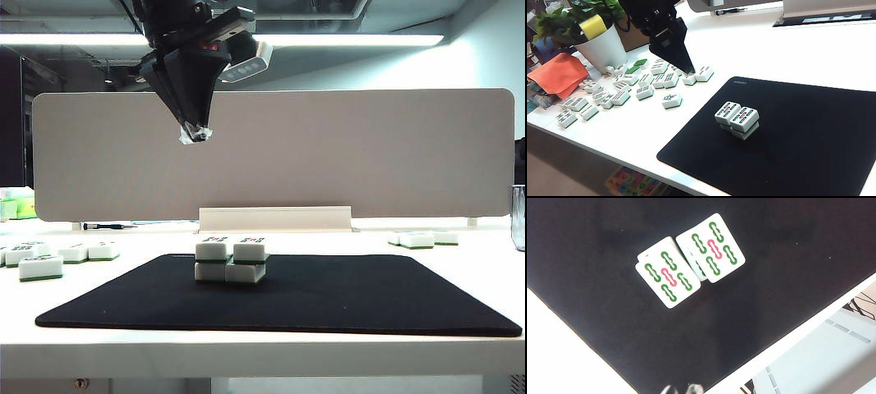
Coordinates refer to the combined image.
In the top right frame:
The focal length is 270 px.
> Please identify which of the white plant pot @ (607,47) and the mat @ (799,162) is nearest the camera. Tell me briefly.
The mat is nearer.
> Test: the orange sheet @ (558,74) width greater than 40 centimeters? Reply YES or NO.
NO.
